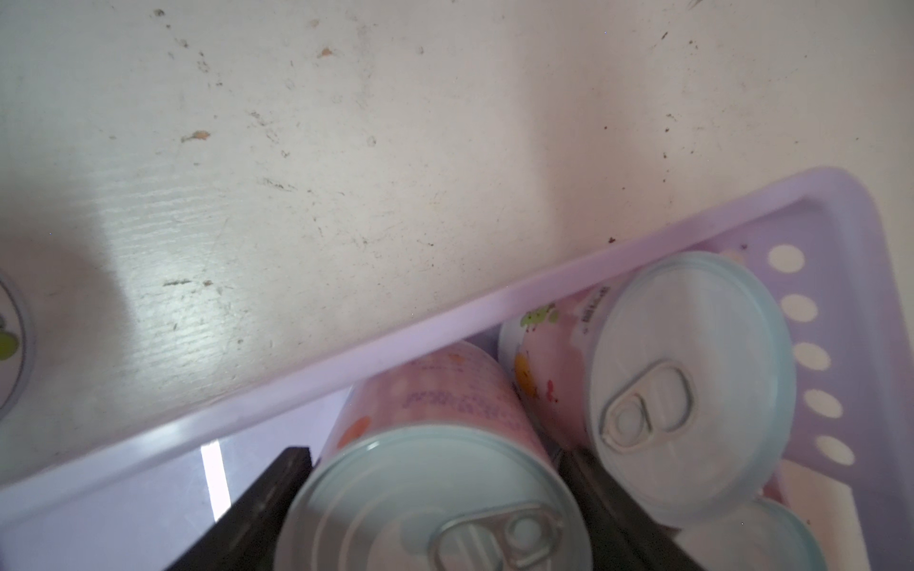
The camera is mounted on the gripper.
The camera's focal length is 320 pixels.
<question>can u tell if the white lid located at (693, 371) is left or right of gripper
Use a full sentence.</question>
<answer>From the hand's current position, the white lid located at (693, 371) is to the right.</answer>
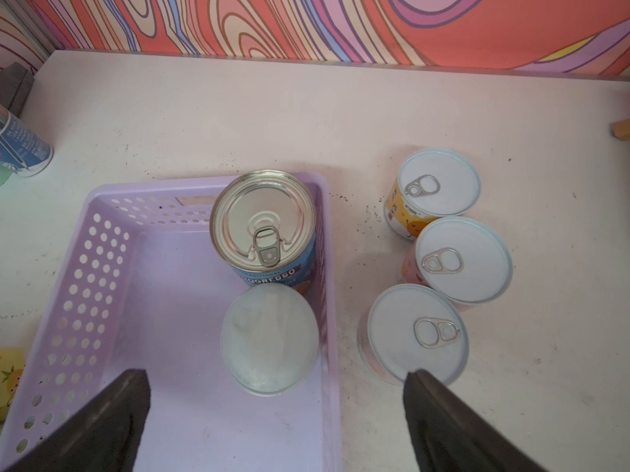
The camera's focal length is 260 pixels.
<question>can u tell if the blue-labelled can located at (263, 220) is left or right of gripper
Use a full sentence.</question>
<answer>From the hand's current position, the blue-labelled can located at (263, 220) is to the left.</answer>
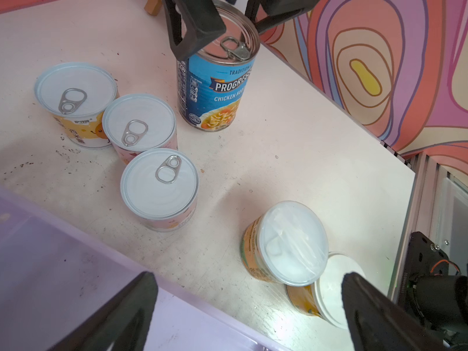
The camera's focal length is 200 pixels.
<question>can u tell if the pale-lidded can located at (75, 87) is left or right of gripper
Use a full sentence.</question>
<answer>From the hand's current position, the pale-lidded can located at (75, 87) is to the left.</answer>
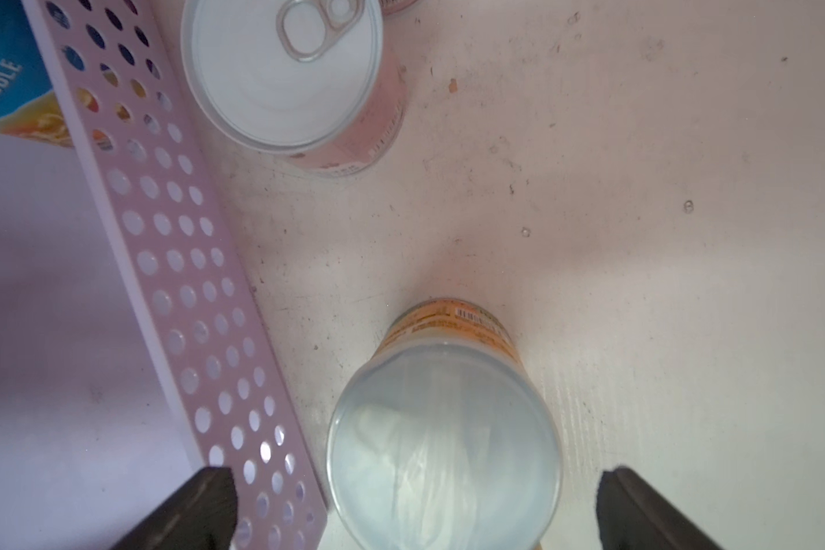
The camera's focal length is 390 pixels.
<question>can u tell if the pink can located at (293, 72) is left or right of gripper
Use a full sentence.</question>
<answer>From the hand's current position, the pink can located at (293, 72) is to the left.</answer>
